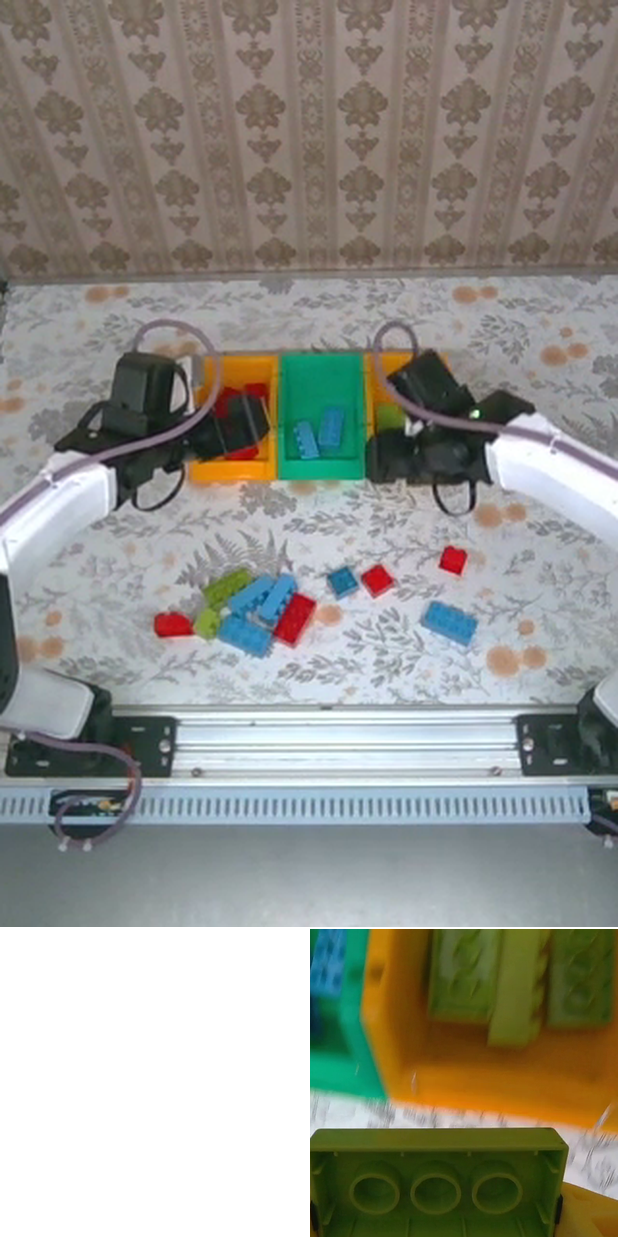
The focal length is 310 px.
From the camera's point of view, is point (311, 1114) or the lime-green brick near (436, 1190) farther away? point (311, 1114)
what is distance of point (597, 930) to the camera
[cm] 16.8
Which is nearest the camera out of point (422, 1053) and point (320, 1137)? point (320, 1137)
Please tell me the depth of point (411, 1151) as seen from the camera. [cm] 7.6
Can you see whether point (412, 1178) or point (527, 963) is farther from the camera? point (527, 963)
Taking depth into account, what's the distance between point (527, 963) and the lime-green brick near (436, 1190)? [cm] 11.8
